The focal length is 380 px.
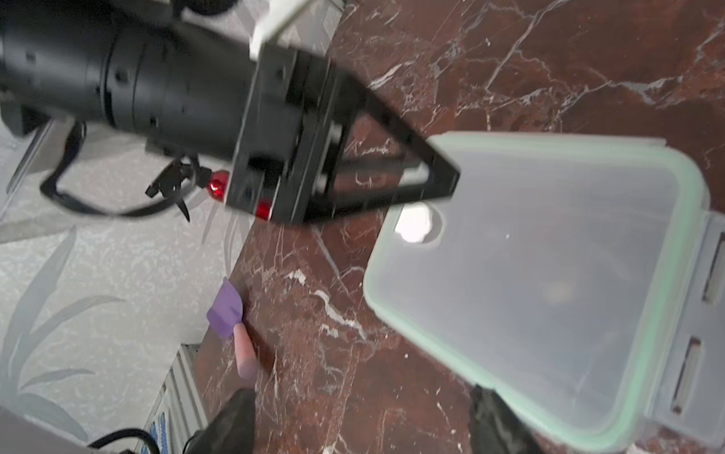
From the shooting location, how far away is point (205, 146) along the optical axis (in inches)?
6.65

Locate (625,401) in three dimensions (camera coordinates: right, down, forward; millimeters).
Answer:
(111, 68, 170)

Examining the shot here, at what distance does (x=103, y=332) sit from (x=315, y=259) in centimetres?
45.2

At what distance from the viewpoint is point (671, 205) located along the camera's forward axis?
6.95 inches

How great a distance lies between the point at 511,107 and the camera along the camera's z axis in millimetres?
350

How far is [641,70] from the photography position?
0.894ft

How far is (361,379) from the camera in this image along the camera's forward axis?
390 mm

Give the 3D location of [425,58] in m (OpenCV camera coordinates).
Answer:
(0.080, -0.201, 0.471)

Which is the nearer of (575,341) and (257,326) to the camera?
(575,341)

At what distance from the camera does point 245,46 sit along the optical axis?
168 mm

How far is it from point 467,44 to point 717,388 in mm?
366

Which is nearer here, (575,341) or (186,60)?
(186,60)

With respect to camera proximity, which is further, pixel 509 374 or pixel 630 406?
pixel 509 374

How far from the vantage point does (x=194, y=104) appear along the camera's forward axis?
6.23 inches

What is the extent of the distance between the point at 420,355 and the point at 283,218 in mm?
231

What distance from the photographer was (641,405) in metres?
0.166

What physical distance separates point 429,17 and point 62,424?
863 mm

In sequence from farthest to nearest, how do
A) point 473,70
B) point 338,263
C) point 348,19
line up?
point 348,19
point 338,263
point 473,70

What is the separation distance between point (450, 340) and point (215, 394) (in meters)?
0.484

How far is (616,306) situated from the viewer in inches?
7.25

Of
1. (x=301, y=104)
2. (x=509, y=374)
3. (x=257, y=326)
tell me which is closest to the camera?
(x=301, y=104)

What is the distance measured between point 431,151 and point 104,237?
0.679 metres

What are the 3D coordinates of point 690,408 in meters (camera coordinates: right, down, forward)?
(0.129, 0.066, 0.159)
